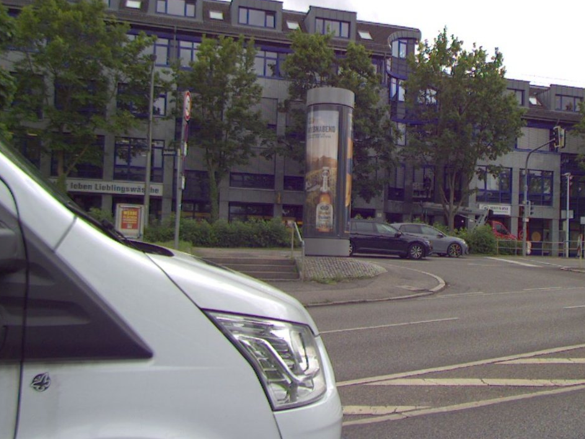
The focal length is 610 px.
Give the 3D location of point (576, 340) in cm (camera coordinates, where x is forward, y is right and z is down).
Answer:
(756, 365, 149)

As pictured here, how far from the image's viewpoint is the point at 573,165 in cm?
4881

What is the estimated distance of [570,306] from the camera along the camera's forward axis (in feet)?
36.4

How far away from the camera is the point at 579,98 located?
45.6m

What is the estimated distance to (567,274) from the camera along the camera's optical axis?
18.5 metres

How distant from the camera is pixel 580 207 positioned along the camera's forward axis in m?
48.5

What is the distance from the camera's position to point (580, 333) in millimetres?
8000

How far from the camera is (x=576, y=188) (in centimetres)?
5039

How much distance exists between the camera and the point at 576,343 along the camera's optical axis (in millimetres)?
7256

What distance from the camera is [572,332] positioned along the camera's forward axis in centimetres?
811

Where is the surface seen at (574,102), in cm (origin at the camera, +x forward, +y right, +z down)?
(5031, 2415, -957)
